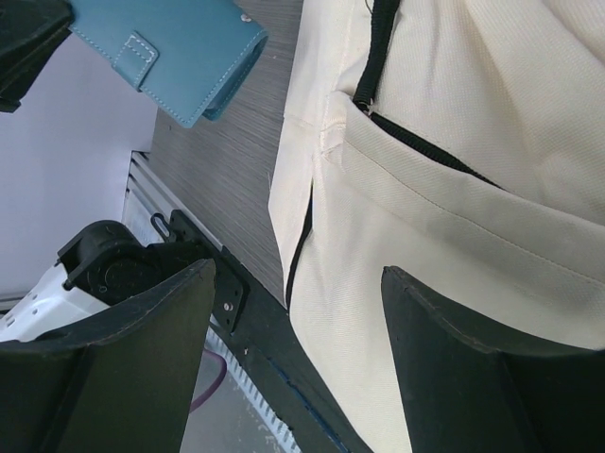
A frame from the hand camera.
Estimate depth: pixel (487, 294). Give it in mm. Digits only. 154
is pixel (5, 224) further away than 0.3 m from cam Yes.
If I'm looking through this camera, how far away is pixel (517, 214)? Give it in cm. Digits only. 11.8
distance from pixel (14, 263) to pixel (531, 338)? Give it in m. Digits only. 0.766
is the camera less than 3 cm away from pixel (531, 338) No.
